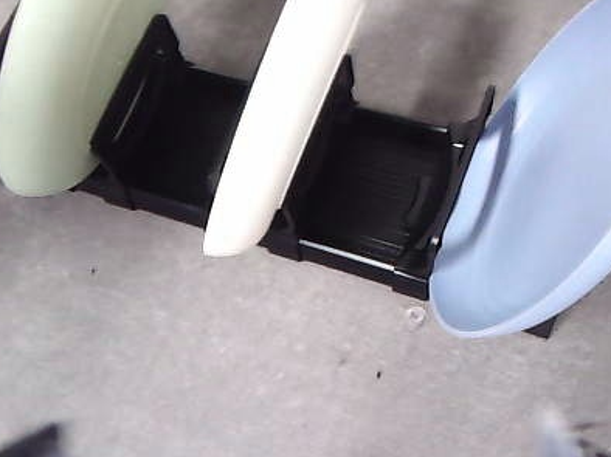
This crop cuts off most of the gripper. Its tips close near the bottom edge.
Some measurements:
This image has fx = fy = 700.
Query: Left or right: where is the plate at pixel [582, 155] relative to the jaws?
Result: right
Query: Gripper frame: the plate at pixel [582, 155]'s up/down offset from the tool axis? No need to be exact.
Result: 21 millimeters up
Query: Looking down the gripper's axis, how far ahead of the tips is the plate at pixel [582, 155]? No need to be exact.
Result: 213 millimeters
